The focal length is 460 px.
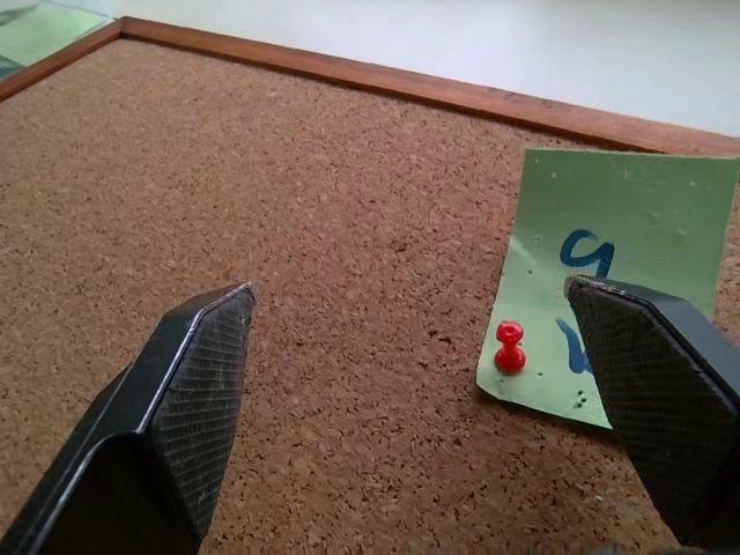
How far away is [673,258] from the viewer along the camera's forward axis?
119 millimetres

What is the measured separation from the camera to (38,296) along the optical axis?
149 millimetres

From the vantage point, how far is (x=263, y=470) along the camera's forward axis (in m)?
0.105

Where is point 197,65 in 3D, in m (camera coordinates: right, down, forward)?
(-0.090, -0.114, 0.241)

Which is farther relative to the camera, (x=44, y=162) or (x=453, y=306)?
(x=44, y=162)

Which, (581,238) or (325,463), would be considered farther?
(581,238)

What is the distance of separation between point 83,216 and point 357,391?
13.1cm

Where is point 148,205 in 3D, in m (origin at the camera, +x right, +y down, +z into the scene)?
(-0.082, -0.028, 0.171)

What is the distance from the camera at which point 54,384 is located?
0.127 metres

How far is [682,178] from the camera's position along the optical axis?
11.7 cm

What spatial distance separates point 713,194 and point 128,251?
17.7 centimetres

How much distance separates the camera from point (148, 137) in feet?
0.661

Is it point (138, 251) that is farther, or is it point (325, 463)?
point (138, 251)

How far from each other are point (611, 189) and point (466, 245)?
4.3 cm

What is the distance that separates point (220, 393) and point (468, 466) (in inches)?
2.27

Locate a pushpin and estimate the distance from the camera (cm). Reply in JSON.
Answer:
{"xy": [511, 347], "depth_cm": 11.2}

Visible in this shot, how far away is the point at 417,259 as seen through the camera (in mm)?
140

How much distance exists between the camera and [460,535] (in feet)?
0.303
